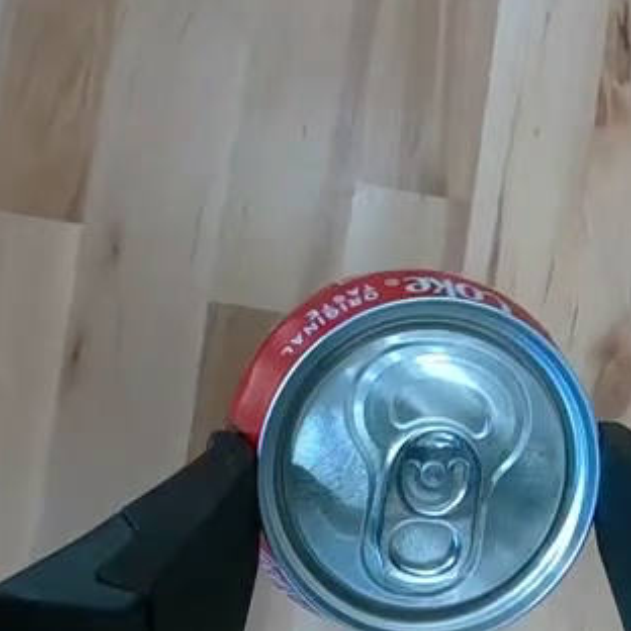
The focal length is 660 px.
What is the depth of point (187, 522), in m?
0.074
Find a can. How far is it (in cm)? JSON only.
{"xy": [413, 413], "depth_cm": 9.9}
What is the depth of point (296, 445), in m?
0.097
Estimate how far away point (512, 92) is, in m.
0.245
